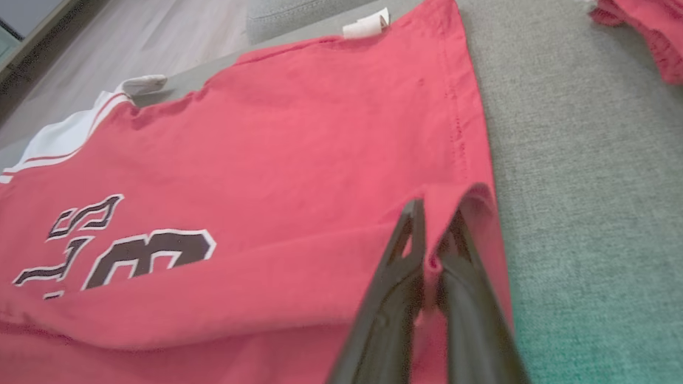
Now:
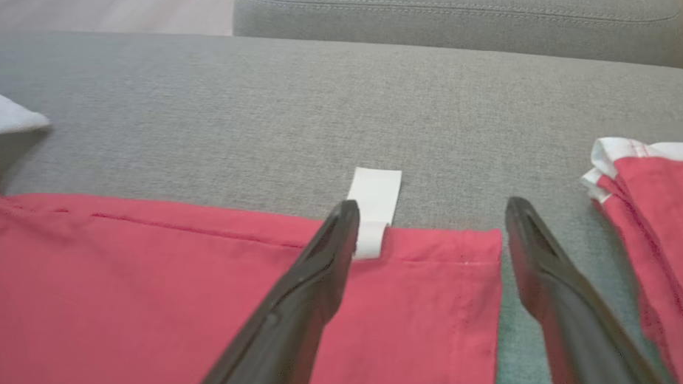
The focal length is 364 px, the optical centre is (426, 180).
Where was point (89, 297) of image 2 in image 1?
[197, 222]
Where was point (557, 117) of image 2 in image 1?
out of view
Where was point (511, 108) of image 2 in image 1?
out of view
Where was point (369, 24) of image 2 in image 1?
[362, 1]
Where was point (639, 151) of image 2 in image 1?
out of view
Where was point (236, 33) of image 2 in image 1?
hidden
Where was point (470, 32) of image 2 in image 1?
out of view
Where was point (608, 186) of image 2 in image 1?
out of view
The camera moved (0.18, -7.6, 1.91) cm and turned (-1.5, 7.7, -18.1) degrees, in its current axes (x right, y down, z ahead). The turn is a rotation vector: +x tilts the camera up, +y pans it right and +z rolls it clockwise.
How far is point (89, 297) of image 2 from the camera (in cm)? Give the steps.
Same point in image 1: (197, 222)
Lens distortion: too large to triangulate
Depth ≈ 15.2 cm
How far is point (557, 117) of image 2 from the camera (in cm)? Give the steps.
Same point in image 1: out of view, so can't triangulate
Depth ≈ 23.0 cm
